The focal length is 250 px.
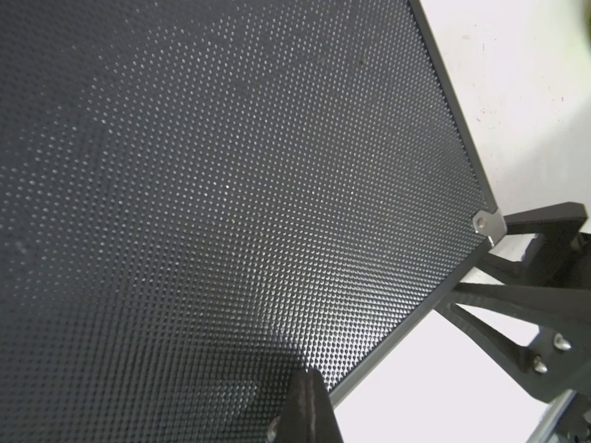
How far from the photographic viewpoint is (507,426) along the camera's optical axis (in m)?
0.23

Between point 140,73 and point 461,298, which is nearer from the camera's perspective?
point 140,73

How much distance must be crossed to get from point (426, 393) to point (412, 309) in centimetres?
11.6

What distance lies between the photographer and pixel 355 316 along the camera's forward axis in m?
0.11

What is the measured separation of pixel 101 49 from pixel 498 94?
27.8cm

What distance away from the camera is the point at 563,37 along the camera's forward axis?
0.841 ft

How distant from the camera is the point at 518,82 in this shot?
23.1 cm

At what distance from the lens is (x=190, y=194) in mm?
80

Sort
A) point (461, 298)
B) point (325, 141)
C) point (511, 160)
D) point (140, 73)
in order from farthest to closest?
1. point (511, 160)
2. point (461, 298)
3. point (325, 141)
4. point (140, 73)

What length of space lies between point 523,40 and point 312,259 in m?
0.28

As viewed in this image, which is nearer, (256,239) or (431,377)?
(256,239)

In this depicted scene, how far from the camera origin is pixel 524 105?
23.5 centimetres

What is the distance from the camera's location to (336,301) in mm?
107

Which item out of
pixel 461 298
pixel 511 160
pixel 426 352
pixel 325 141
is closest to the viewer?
pixel 325 141

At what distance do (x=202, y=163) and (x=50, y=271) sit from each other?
0.05 meters

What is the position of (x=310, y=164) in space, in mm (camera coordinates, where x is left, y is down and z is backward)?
(-5, -21, -98)

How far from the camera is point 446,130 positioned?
0.13 m

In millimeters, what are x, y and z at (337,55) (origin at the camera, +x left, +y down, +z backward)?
(-17, -64, -104)

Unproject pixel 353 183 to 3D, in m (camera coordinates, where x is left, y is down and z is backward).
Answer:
(-0.024, -0.015, -0.106)

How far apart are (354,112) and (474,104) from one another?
6.42 inches

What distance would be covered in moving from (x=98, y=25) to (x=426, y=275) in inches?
6.16

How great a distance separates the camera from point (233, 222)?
0.285ft

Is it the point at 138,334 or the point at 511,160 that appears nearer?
the point at 138,334
